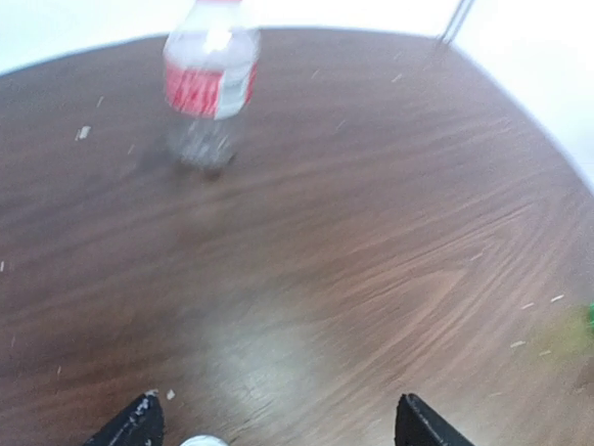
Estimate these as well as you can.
Should a person facing the camera turn left to look at the label at [197, 92]?
no

Which direction in the camera image, left or right, would you advise sending the gripper so it ends up nearer the small bottle at [211, 52]?
left

